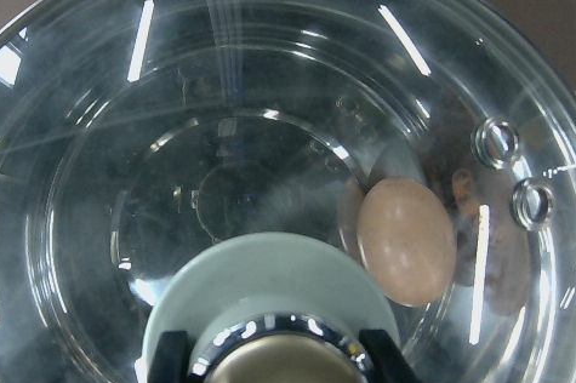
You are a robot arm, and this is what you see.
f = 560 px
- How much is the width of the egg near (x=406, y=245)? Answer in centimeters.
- About 4.1 centimetres.
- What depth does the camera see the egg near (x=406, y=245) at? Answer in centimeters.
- The camera is 24.0 centimetres from the egg near (x=406, y=245).
